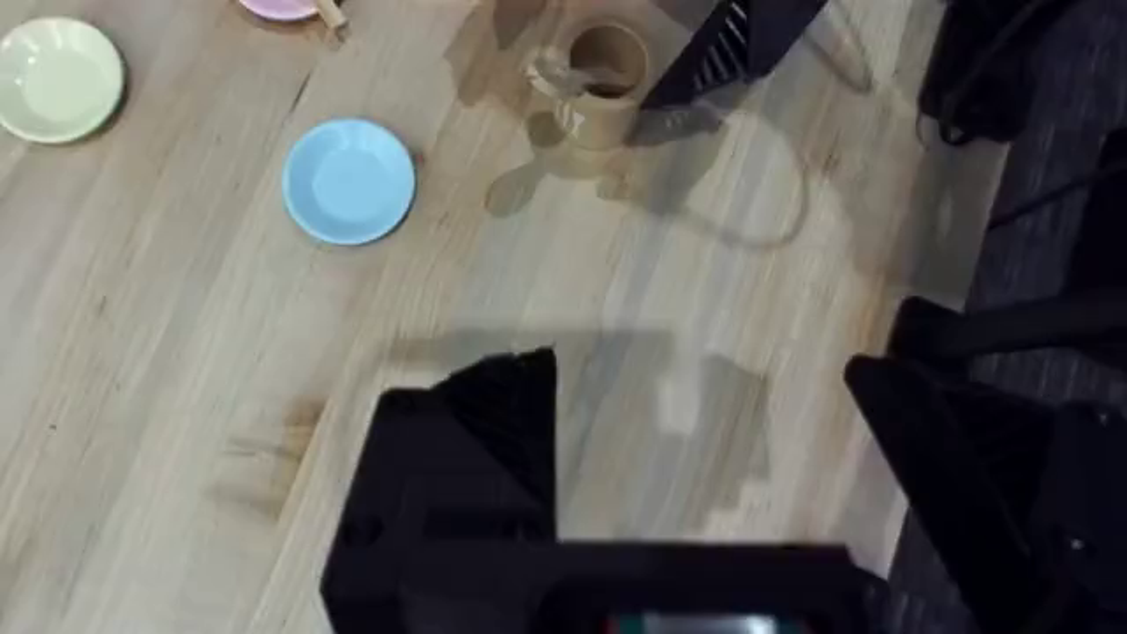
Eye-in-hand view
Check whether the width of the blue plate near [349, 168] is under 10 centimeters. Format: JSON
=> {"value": true}
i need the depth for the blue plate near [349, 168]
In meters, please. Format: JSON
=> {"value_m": 0.398}
